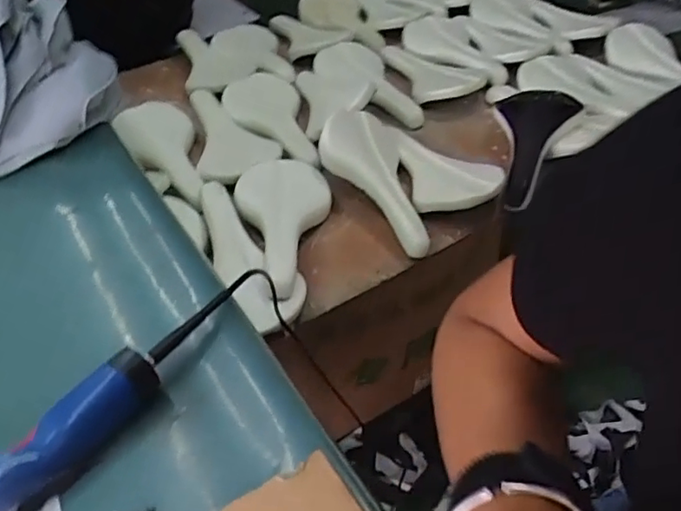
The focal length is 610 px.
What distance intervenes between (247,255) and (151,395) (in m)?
0.364

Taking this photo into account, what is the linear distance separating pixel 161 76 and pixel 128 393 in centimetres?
97.2

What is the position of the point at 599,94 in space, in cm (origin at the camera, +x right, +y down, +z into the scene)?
(46.5, -28.8, 108.6)

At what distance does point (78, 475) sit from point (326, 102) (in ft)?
2.406

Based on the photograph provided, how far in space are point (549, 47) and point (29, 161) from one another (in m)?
0.967

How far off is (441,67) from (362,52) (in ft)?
0.541

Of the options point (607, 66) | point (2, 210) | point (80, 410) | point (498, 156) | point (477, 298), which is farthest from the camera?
point (607, 66)

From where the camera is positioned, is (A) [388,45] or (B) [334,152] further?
(A) [388,45]

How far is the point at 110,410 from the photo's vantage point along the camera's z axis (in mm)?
456

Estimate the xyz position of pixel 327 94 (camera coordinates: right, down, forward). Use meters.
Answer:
(-0.023, -0.271, 1.020)

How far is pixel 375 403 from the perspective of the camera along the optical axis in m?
1.200

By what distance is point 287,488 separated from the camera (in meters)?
0.402

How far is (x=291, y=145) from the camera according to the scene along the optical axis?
3.391 feet

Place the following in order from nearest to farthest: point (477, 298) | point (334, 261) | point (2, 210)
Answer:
point (477, 298)
point (2, 210)
point (334, 261)

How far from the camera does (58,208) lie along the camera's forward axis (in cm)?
75.0

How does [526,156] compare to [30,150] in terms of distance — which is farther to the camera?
[526,156]

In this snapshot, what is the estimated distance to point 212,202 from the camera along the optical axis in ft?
2.851

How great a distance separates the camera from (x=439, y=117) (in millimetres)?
1081

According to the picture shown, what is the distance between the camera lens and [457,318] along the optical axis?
35.5 cm

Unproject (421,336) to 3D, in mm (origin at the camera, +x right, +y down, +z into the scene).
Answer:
(138, 138, 1029)

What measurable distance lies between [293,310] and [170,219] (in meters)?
0.191

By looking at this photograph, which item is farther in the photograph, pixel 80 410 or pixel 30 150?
pixel 30 150

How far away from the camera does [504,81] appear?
1.141 metres
